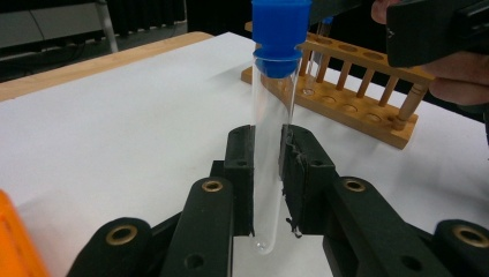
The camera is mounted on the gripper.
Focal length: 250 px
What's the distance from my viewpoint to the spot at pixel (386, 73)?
26.4 cm

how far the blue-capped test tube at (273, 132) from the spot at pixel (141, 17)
243.8 cm

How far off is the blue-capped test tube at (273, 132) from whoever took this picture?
7.6 cm

